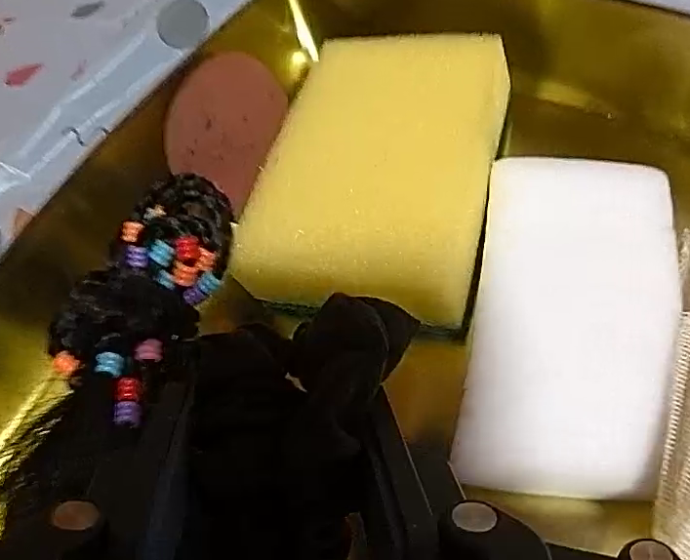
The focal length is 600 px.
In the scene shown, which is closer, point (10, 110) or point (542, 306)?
point (542, 306)

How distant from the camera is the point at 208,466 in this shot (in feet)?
0.343

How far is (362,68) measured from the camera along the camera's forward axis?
195mm

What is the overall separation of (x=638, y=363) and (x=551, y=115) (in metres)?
0.114

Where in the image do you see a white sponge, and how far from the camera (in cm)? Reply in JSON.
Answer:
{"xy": [576, 335], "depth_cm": 14.0}

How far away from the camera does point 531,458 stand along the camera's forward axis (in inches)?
5.04

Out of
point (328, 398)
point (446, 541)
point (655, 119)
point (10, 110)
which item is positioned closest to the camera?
point (446, 541)

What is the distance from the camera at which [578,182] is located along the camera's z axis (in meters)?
0.162

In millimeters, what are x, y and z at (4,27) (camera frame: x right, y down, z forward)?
(-276, -207, 404)

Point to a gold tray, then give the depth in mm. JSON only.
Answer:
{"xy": [615, 52], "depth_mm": 184}

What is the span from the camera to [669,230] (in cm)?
14.9

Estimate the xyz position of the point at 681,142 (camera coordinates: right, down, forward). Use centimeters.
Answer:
(12.5, -4.7, 19.1)

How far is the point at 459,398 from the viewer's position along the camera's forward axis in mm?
164

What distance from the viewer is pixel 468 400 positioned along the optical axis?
0.457 feet

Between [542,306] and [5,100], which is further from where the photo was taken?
[5,100]

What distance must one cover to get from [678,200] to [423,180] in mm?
93

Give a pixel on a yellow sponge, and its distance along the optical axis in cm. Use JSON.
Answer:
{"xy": [381, 169], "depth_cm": 17.2}

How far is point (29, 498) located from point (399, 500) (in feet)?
0.351

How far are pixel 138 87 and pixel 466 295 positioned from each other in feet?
0.740

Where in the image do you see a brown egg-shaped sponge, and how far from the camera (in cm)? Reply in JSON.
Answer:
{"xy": [224, 130], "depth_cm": 18.7}

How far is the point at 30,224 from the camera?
175 mm
